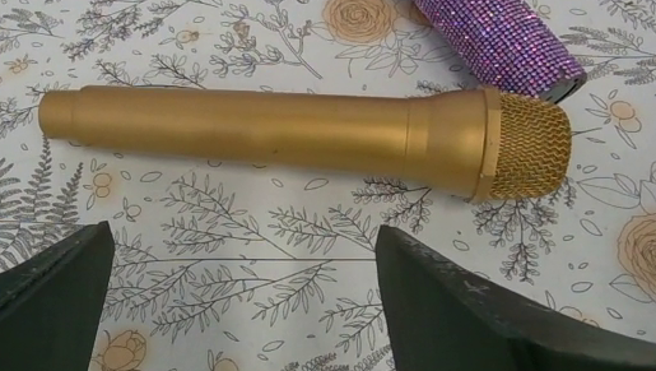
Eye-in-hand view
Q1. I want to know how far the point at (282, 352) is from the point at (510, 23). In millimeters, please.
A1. 175 millimetres.

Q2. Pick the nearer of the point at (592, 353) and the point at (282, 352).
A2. The point at (592, 353).

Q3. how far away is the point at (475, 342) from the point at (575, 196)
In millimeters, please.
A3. 193 millimetres.

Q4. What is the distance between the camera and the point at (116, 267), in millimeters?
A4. 238 millimetres.

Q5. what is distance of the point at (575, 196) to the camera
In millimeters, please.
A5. 261 millimetres.

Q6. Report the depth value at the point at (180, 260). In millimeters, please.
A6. 240 millimetres.

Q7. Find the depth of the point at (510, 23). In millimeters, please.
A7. 256 millimetres.

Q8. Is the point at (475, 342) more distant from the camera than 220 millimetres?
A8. No.

